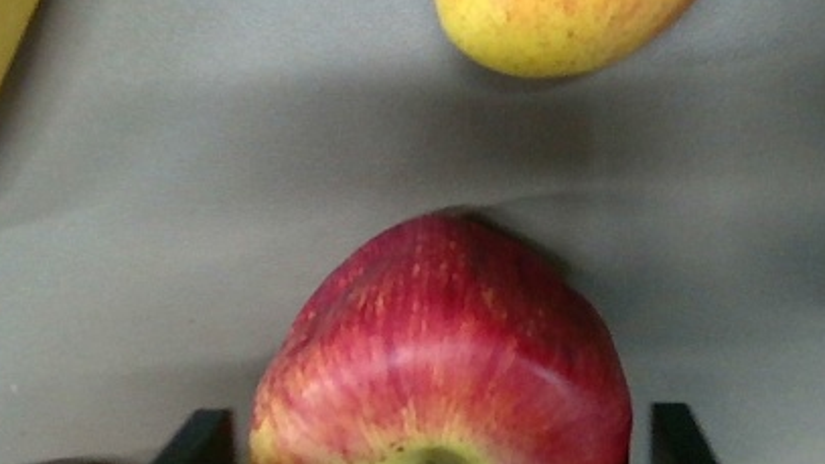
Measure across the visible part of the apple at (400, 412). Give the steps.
Actual size ~ 6.4 cm
Endpoints: (254, 412), (631, 412)
Size in pixels = 631 - 254 = 377 px
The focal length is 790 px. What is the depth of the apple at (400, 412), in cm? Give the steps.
Distance = focal length * actual size / size in pixels = 790 * 6.4 / 377 = 13.4 cm
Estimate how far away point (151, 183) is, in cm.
17.7
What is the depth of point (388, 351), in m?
0.124
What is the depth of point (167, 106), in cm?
17.3
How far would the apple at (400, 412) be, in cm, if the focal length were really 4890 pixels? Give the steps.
Distance = focal length * actual size / size in pixels = 4890 * 6.4 / 377 = 83.0 cm
